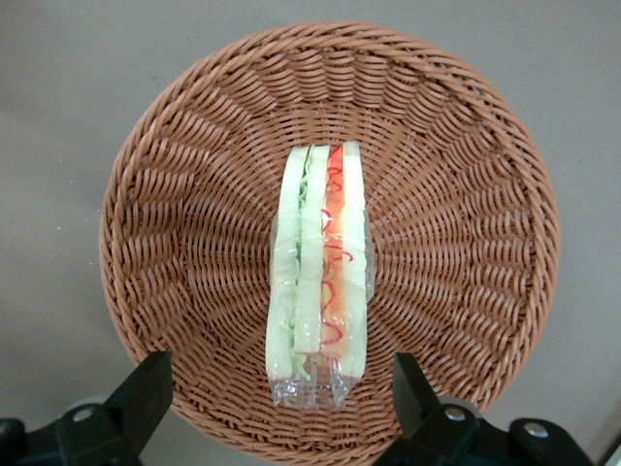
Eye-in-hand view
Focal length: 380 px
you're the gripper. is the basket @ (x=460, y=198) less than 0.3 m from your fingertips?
Yes.

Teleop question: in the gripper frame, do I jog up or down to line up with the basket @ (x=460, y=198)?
Up.

